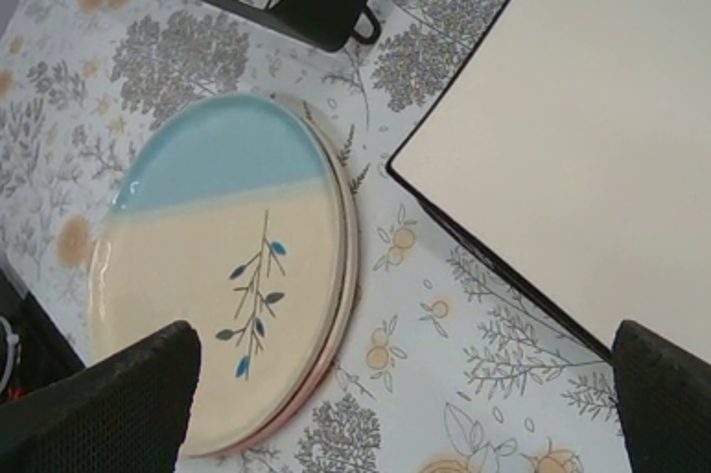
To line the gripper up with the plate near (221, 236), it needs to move four inches left.
